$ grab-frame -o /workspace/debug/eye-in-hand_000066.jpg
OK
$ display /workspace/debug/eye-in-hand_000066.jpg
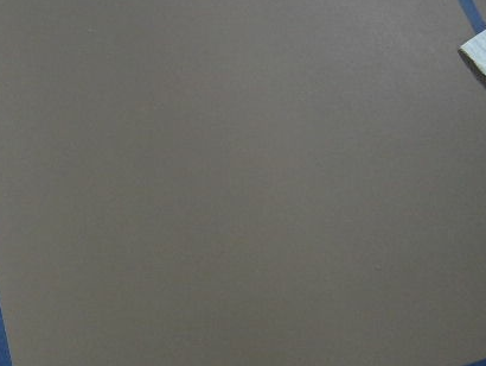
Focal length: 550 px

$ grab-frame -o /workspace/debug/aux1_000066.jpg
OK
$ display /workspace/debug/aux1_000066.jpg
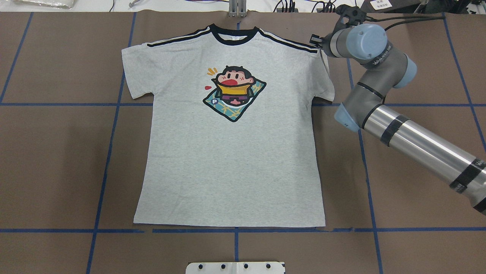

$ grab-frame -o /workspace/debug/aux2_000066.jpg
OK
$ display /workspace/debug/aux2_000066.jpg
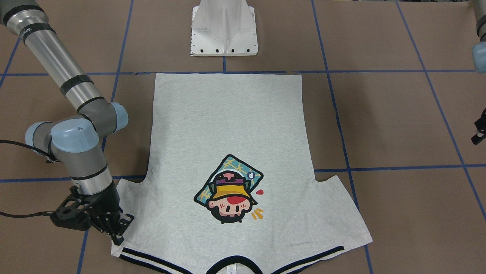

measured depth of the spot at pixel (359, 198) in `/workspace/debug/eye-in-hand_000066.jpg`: 40.1 cm
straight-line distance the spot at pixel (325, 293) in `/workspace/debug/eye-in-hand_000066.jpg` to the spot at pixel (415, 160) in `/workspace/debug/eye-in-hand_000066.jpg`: 11.9 cm
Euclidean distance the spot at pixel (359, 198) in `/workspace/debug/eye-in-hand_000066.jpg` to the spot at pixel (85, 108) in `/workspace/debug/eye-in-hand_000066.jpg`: 21.1 cm
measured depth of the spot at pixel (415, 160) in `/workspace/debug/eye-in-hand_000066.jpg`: 41.3 cm
